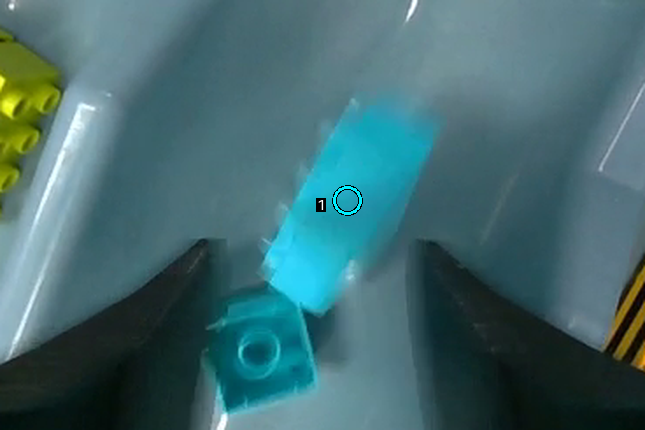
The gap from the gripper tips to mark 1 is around 4.0 centimeters.
